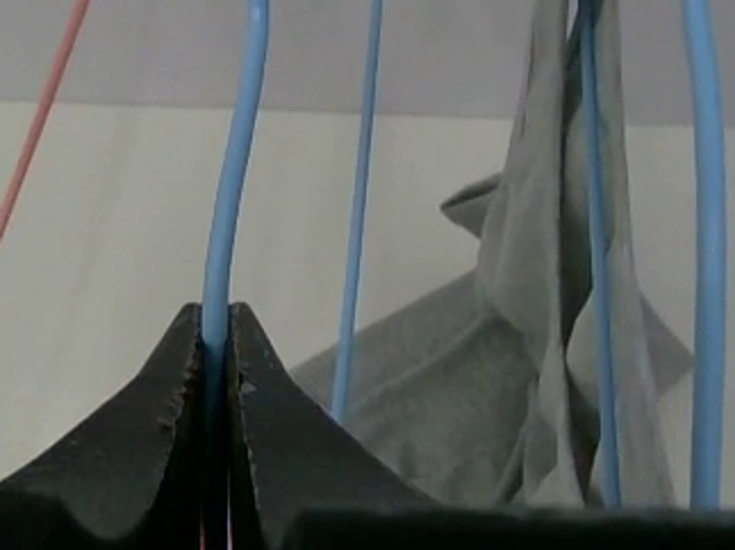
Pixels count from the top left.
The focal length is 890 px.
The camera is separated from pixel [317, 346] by 56.4 cm.
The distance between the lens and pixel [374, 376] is 54.5 cm.
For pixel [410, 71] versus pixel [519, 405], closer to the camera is pixel [519, 405].
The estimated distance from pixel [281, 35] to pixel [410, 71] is 9.3 cm.
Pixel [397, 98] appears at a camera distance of 64.4 cm.
